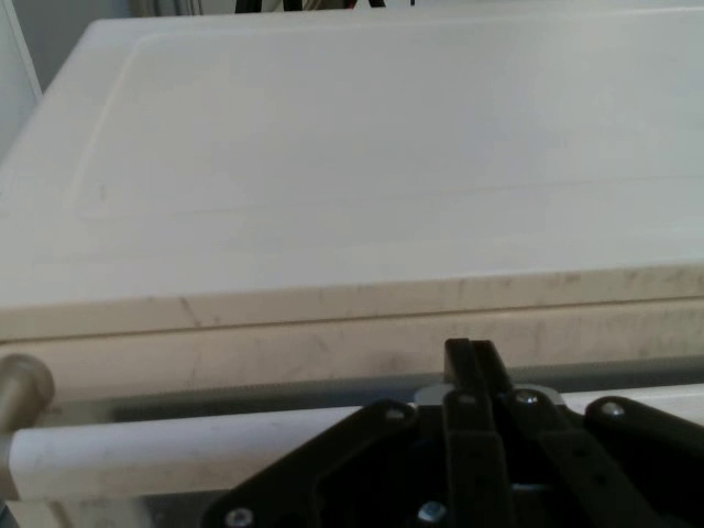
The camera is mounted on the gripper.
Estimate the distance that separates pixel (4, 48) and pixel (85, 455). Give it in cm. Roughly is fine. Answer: 61
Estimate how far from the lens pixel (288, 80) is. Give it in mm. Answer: 374
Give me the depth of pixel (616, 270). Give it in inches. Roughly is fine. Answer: 10
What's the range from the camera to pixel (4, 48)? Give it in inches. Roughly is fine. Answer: 27
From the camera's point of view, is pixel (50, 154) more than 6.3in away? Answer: Yes.
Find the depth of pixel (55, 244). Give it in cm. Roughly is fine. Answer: 26
